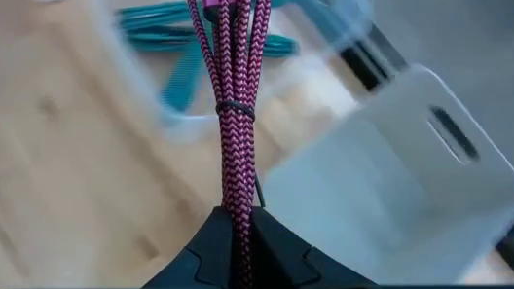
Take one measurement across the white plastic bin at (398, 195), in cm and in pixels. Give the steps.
Physical span: about 16.3 cm
Opposite edges: (339, 124), (461, 276)
Apparent span = sqrt((461 - 339)^2 + (276 - 124)^2) = 195 px
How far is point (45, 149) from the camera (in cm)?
25.4
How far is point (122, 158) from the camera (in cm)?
26.6
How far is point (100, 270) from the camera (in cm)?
24.2
